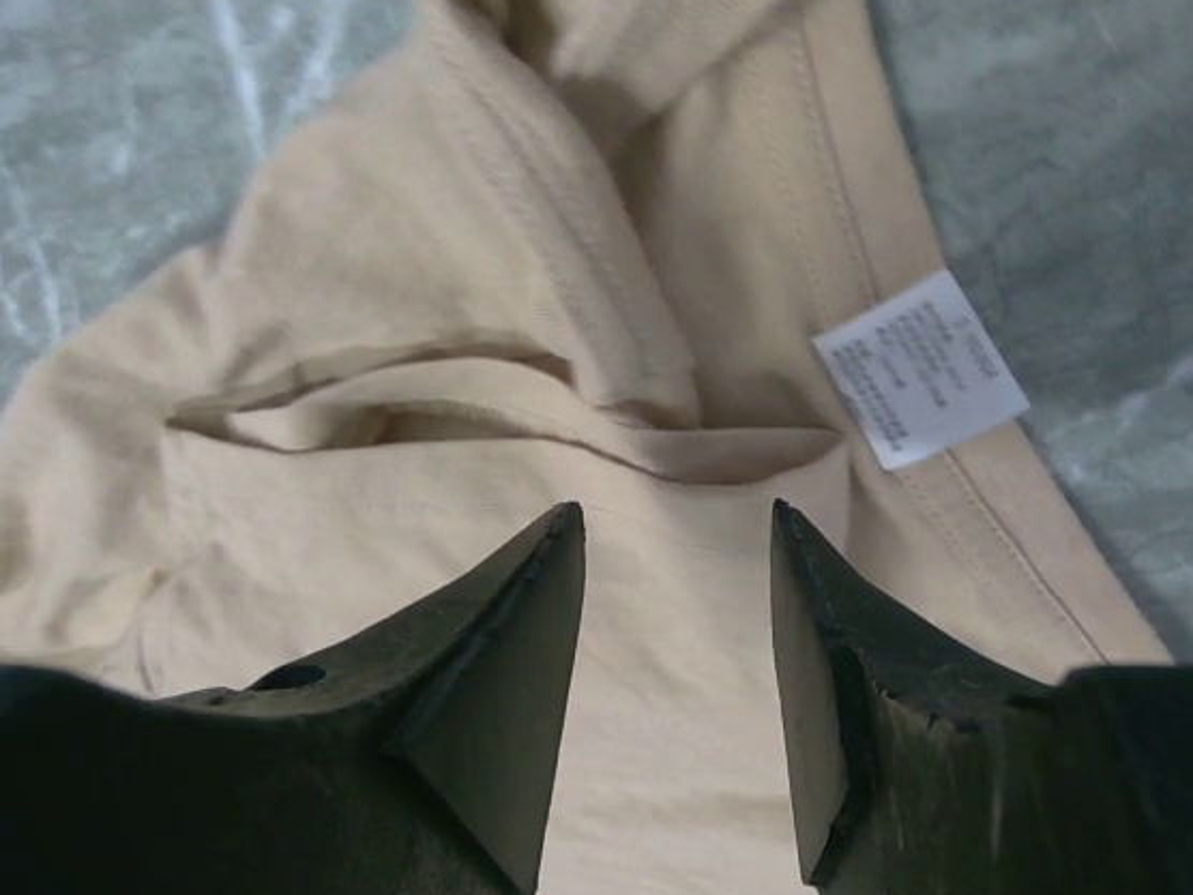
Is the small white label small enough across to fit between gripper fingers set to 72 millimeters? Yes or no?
yes
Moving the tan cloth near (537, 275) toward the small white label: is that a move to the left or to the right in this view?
right
